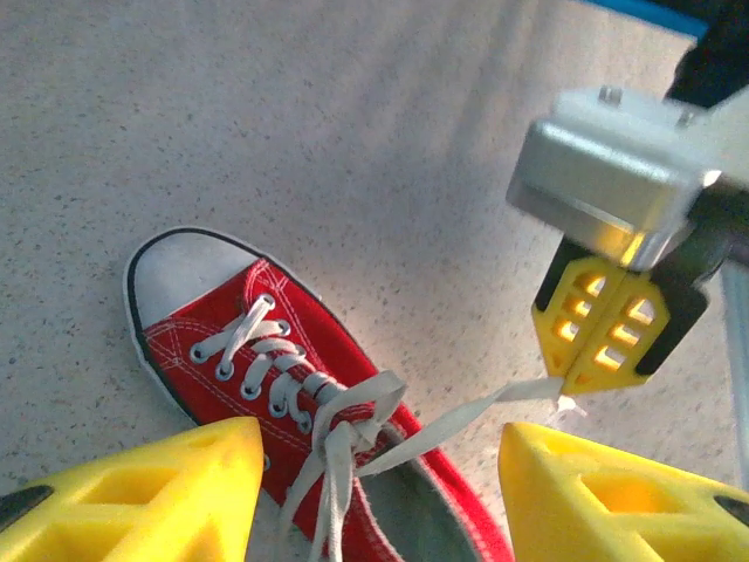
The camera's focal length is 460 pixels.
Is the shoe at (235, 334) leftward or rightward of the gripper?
left
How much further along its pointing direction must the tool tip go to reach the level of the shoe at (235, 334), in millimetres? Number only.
108
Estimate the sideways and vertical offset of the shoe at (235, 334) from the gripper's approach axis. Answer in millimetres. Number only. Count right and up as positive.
[-67, -45]
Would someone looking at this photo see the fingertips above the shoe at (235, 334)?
no
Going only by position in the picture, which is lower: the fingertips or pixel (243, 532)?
pixel (243, 532)
